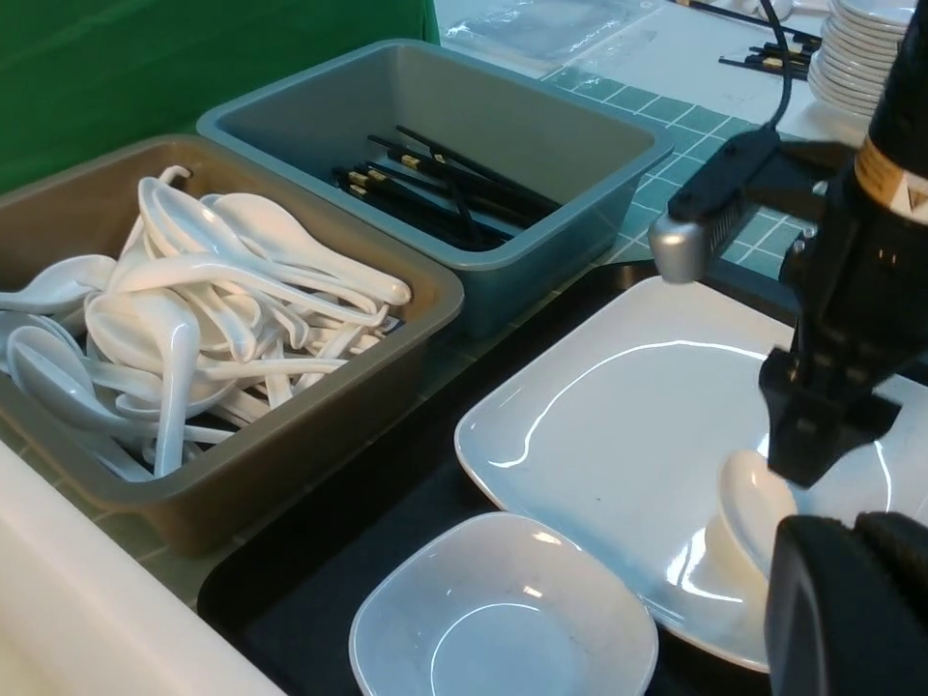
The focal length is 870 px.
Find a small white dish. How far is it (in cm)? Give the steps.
Location: (502, 617)
Endpoints: (362, 604), (641, 604)
Apparent size = 641 - 362 = 279 px
Real size ≈ 13.0 cm
Distance from the camera = focal length * real size / apparent size = 870 * 13.0 / 279 = 40.5 cm
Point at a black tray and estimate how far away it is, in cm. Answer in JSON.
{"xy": [282, 595], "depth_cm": 44.4}
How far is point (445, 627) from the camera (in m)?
0.423
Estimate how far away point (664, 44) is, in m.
1.001
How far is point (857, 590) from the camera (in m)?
0.097
